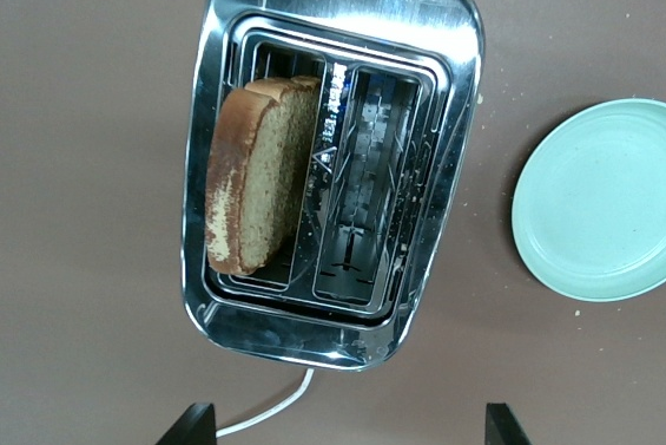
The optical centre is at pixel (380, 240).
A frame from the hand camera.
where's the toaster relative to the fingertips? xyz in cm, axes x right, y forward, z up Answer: (0.9, 6.4, 17.1)
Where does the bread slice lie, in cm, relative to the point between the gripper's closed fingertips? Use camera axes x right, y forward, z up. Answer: (-4.8, 5.9, 10.7)
